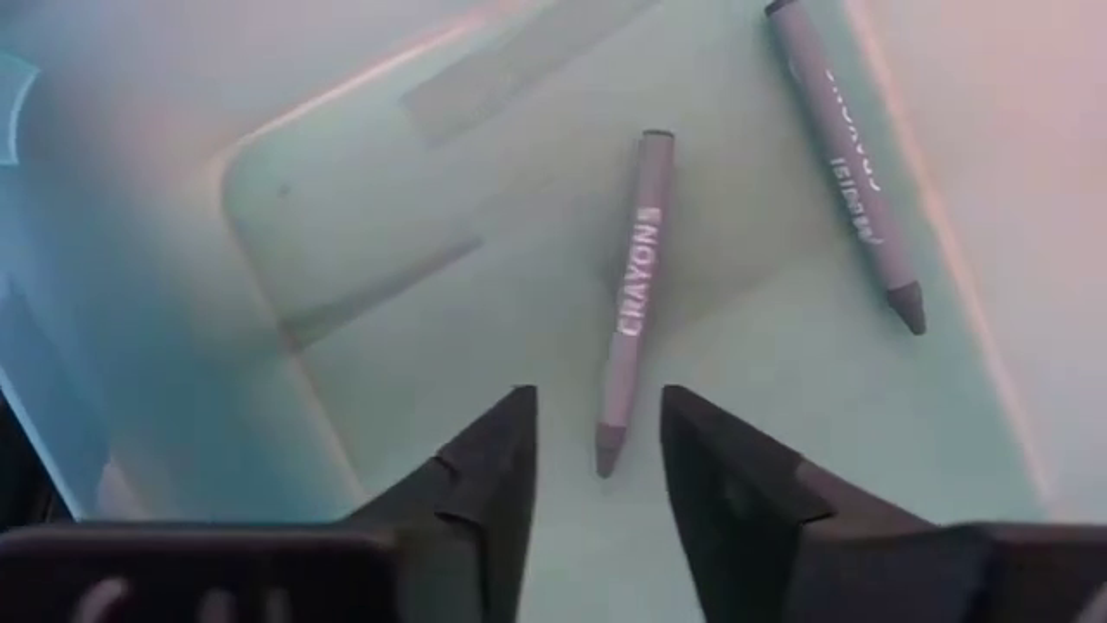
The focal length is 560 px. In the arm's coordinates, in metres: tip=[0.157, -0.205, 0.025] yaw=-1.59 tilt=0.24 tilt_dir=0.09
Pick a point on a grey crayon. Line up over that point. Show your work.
Grey crayon: at (654, 146)
Spot straight below the gripper: (600, 376)
Gap right in the image: about 0.013 m
Gap up in the image: about 0.058 m
Image right, in the arm's axes = (cos(yaw), sin(yaw)) = (cos(-1.59), sin(-1.59)) = (-0.019, -1.000)
Image up, in the arm's axes = (-sin(yaw), cos(yaw)) = (1.000, -0.019)
Move = gap right * image right + gap up * image up = 0.013 * (-0.019, -1.000) + 0.058 * (1.000, -0.019) = (0.058, -0.014) m
Goal = tip + move = (0.157, -0.205) + (0.058, -0.014) = (0.215, -0.219) m
Length of the move = sqrt(0.058^2 + (-0.014)^2) = 0.060 m
Lined up before the move (within 0.02 m)? 0.060 >= 0.02, so no
